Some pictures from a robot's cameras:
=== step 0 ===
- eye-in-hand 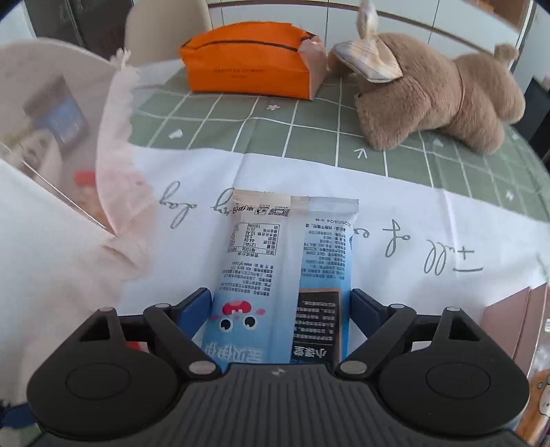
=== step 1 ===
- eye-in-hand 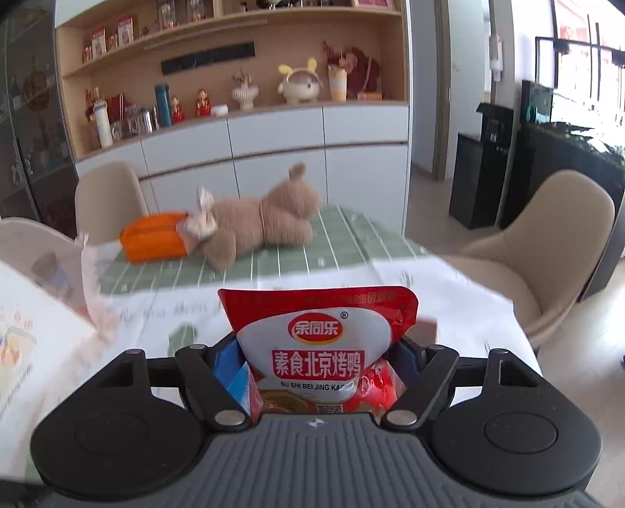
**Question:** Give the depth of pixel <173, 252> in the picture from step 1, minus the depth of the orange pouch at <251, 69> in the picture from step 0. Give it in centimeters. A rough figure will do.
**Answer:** 30 cm

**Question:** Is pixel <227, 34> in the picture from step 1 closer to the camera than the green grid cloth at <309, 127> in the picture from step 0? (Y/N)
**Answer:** N

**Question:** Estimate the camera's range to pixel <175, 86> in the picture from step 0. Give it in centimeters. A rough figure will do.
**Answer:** 29 cm

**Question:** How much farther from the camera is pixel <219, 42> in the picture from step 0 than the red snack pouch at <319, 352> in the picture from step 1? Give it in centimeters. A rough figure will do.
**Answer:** 11 cm

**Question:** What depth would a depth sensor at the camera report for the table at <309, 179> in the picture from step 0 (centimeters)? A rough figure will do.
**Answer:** 20 cm

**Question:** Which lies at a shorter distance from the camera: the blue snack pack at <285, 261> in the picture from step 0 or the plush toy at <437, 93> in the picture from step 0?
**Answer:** The blue snack pack

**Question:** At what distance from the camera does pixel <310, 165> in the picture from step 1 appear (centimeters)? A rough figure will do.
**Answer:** 128 cm

